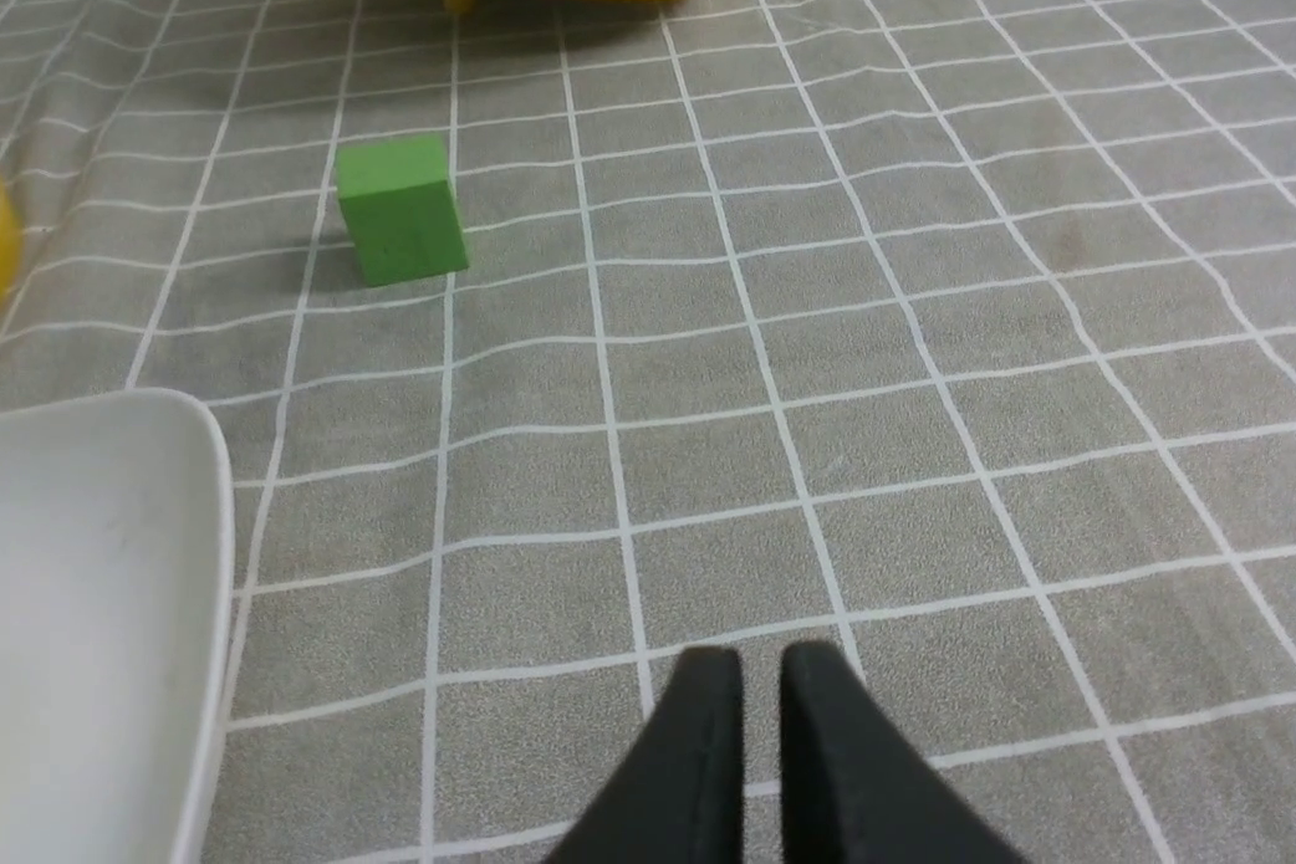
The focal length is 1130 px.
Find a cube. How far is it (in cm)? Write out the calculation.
Location: (396, 200)
Opposite edges: (385, 140), (413, 278)
Size in the image = √((413 - 385)² + (278 - 140)²) = 141 px
Real size ≈ 4.8 cm
Depth = focal length × real size / size in the image = 1130 × 4.8 / 141 = 38.5 cm
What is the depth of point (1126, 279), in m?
0.36
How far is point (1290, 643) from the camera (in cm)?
25.8
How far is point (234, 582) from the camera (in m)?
0.29
